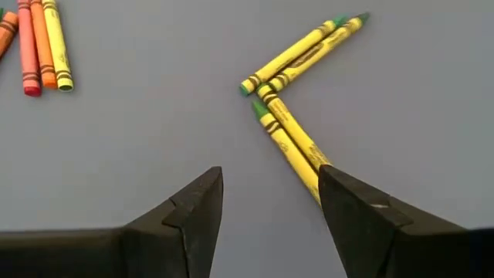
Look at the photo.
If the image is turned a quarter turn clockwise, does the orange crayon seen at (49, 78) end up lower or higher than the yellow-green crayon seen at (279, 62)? higher
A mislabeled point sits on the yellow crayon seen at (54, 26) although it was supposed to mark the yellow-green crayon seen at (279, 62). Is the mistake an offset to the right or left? left
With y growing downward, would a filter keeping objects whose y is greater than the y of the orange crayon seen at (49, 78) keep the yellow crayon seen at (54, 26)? no
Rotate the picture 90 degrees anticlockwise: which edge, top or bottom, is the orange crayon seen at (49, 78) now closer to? bottom
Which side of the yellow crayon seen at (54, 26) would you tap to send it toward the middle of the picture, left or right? left
